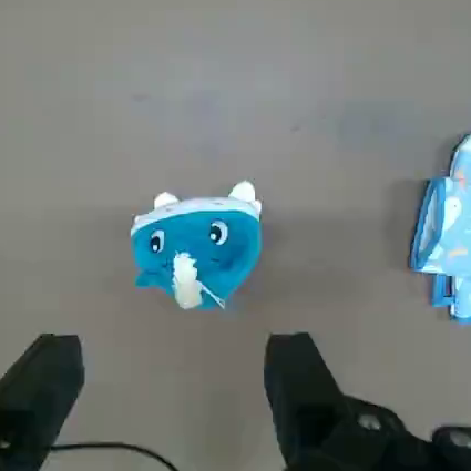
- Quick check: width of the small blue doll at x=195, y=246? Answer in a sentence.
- From the image, the width of the small blue doll at x=195, y=246 is estimated at 132 millimetres.
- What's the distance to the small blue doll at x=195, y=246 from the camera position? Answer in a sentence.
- The camera sees the small blue doll at x=195, y=246 at a depth of 413 millimetres.
